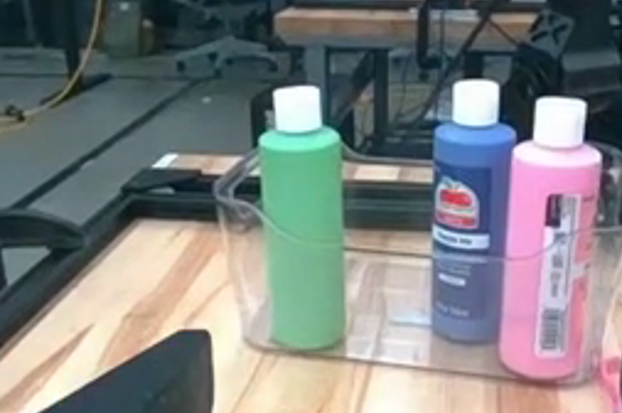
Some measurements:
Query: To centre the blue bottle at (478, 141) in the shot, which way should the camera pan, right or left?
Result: right
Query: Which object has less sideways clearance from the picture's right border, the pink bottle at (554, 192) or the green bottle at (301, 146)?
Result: the pink bottle
